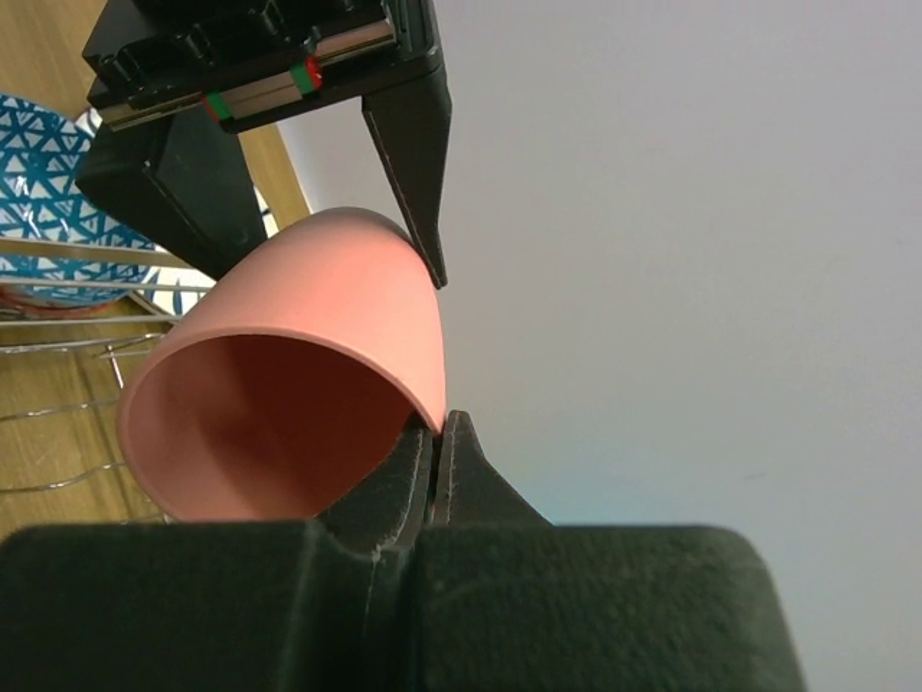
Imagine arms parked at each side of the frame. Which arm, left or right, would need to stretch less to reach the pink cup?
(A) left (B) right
A
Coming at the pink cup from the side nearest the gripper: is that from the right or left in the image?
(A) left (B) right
B
